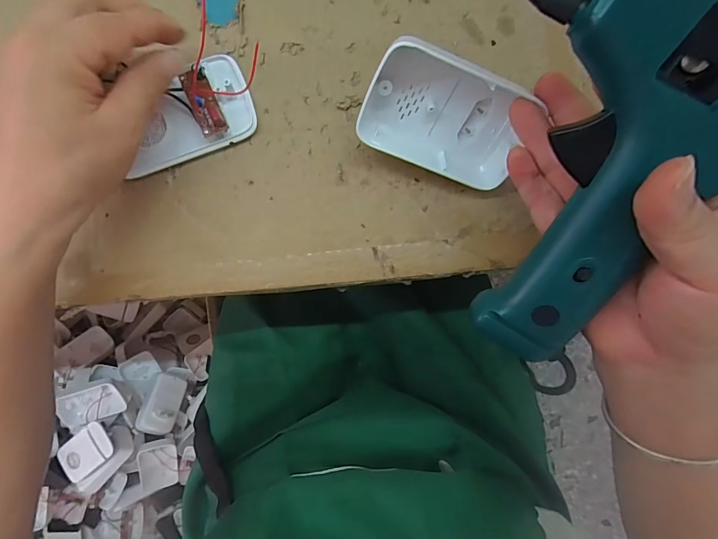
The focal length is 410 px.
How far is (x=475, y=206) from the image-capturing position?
27.0cm

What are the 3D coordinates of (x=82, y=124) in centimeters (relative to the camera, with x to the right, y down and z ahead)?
(-12.5, -6.5, 17.6)

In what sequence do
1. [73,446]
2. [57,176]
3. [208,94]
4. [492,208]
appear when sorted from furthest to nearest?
1. [73,446]
2. [492,208]
3. [208,94]
4. [57,176]

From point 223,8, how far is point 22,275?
0.665 feet

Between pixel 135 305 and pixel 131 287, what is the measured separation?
1.793 feet

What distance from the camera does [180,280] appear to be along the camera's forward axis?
0.255 metres

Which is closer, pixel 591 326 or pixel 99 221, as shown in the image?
pixel 591 326

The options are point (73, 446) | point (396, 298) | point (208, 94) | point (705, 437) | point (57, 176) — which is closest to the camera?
point (57, 176)

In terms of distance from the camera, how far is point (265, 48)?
0.263 meters

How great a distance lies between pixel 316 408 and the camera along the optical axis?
413 millimetres

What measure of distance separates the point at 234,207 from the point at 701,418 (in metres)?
0.272

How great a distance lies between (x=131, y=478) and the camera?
0.619 m

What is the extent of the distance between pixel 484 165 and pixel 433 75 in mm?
64

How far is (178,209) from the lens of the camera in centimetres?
25.7

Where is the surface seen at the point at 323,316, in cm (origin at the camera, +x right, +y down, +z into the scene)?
(-4.0, 5.1, 43.6)

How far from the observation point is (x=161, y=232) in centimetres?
25.6

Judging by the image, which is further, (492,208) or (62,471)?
(62,471)

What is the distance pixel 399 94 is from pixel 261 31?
105mm

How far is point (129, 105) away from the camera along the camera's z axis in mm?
194

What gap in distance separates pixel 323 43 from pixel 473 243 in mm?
165

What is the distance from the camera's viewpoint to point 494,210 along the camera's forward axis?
0.270 metres

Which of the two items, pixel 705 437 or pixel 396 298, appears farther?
pixel 396 298

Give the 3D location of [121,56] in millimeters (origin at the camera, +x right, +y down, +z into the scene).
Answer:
(-116, -103, 190)
